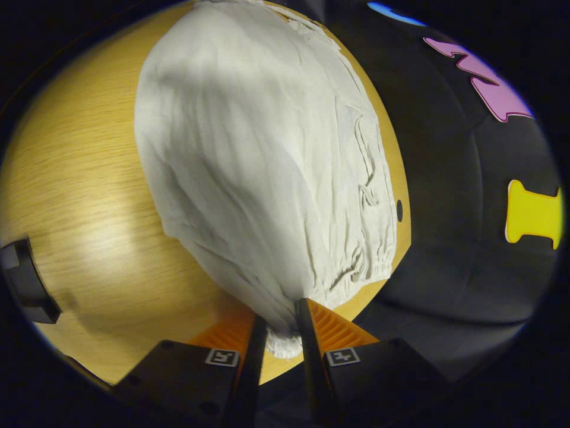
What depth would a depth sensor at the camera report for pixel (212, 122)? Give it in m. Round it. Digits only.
0.11
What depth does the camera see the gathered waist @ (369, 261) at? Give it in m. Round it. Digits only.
0.22
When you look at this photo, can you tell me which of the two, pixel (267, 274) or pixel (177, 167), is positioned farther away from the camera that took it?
pixel (267, 274)
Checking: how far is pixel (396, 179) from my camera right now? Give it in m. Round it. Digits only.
0.39
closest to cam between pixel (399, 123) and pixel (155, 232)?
pixel (155, 232)
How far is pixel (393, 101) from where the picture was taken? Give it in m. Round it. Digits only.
0.40
